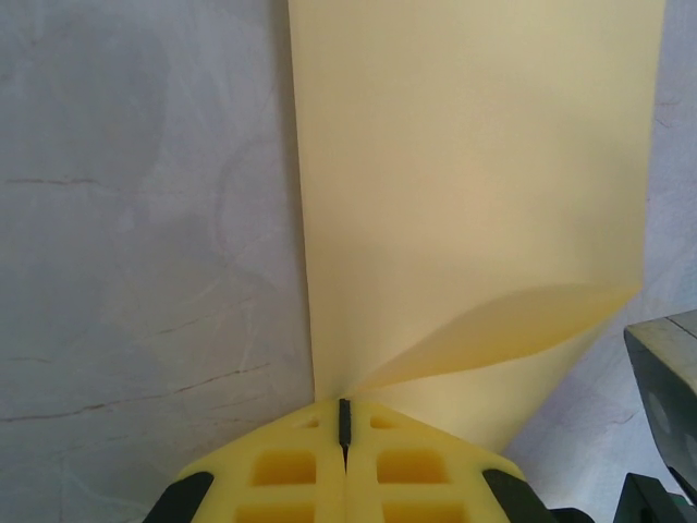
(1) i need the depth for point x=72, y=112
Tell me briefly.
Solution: Roughly 5.4 centimeters from the viewpoint.
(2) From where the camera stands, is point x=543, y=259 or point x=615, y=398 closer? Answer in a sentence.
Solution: It's point x=543, y=259.
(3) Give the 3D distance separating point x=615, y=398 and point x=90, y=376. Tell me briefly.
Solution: Best guess: 19.8 centimeters.
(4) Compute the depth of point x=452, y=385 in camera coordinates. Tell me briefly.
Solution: Looks like 11.3 centimeters.
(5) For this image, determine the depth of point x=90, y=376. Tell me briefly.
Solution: About 6.4 centimeters from the camera.
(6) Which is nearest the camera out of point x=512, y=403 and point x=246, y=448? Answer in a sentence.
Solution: Point x=246, y=448 is in front.
